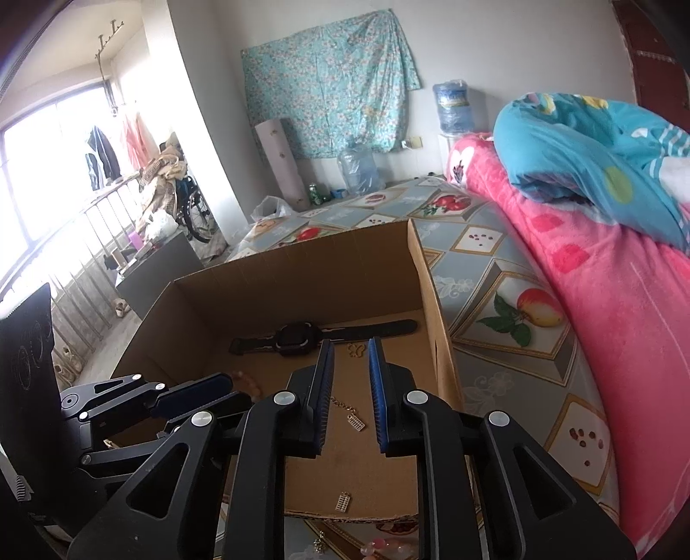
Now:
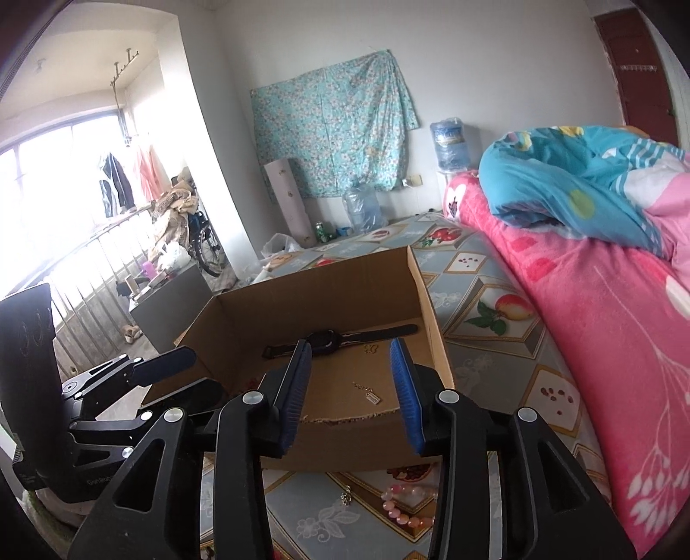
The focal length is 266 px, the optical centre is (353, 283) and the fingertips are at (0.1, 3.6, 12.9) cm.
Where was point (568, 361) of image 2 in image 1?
[600, 388]
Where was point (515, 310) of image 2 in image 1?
[542, 312]
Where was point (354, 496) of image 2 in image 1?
[328, 543]
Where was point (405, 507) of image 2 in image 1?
out of view
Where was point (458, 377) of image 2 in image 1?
[468, 400]
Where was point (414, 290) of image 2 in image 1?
[414, 273]
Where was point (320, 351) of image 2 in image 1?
[294, 351]
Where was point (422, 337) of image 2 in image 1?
[422, 339]
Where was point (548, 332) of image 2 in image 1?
[579, 344]
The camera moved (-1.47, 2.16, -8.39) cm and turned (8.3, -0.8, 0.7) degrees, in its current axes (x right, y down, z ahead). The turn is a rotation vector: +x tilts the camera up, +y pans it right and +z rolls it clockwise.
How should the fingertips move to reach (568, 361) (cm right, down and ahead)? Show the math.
Same point in image 1: (600, 388)
Lens distortion: too large to triangulate
Depth by eye ≈ 20.4 cm
Right of the camera ≈ 22.9 cm
Down from the camera ≈ 8.3 cm
From the fingertips = (right, down, depth) − fingertips = (22.9, 8.3, 20.4) − (0.1, 3.6, 12.9) = (22.8, 4.7, 7.5) cm
Between the fingers? no
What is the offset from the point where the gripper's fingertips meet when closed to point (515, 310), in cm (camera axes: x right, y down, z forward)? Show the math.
Same point in image 1: (542, 312)
Lens distortion: noticeable, but triangulation still works here
Corrected for the turn = (542, 312) rotated by (-8.3, 0.8, -0.7) degrees = (553, 350)
Shift in y = 350 − 310 = 40 px
Pixels from centre = 350 − 283 = 67 px
Depth = (focal length × move down − pixels from centre × move ahead) ÷ shift = (266 × 2.16 − 67 × (-8.39)) ÷ 40 = (574.56 − (-562.13)) ÷ 40 = 1136.69 ÷ 40 = 28.4 cm
Right of the camera ≈ 20.1 cm
Down from the camera ≈ 3.4 cm
From the fingertips = (right, down, depth) − fingertips = (20.1, 3.4, 28.4) − (0.1, 3.6, 12.9) = (20.0, -0.2, 15.5) cm
Between the fingers? no
